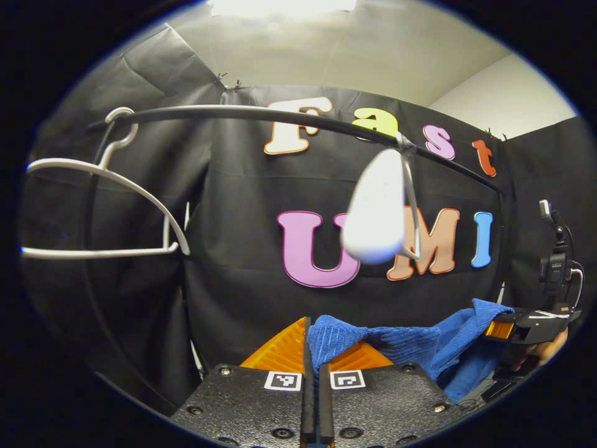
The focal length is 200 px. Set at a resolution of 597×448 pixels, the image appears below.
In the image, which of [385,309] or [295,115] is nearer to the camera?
[295,115]

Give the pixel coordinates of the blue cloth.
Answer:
(407, 348)

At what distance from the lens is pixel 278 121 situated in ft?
0.60

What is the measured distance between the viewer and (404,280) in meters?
0.60

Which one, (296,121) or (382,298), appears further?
(382,298)

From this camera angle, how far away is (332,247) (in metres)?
0.62

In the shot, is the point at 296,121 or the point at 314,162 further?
the point at 314,162

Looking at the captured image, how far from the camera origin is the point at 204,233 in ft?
1.97

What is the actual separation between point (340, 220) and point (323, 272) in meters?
0.19

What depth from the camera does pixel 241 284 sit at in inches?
23.50

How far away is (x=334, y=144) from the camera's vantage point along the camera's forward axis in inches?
25.69

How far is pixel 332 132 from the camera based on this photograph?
0.66m

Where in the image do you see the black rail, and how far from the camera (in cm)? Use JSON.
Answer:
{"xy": [263, 115], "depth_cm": 17.5}

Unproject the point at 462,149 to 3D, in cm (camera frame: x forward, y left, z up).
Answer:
(65.9, -79.4, 42.4)

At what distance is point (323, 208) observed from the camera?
0.63 m

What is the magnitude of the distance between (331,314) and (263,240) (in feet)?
1.17

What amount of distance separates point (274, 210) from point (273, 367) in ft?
1.89

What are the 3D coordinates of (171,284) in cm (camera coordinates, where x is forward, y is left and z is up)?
(52.3, 41.3, -21.5)

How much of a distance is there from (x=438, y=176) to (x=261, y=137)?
28.00 inches
